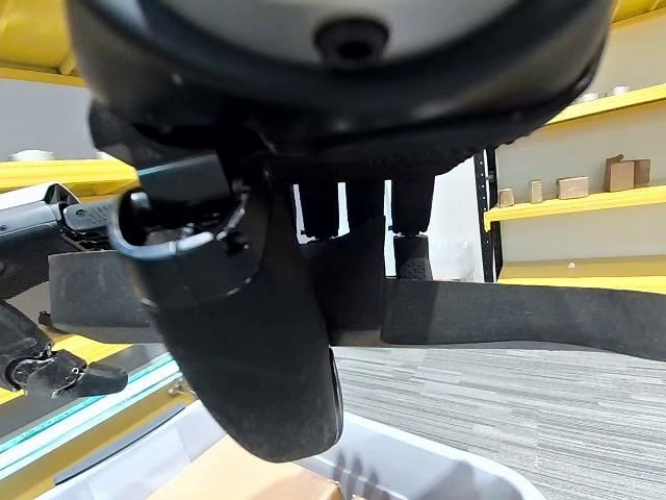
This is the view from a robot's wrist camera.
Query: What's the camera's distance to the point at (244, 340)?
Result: roughly 6.6 cm
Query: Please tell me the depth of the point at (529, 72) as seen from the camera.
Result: roughly 4.7 cm
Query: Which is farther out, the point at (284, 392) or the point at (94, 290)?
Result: the point at (94, 290)
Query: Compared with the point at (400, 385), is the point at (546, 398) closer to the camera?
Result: yes
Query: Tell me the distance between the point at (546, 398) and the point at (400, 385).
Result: roughly 48.2 cm
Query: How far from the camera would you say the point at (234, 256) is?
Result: roughly 5.8 cm
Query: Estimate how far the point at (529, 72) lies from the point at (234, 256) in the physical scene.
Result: roughly 5.6 cm
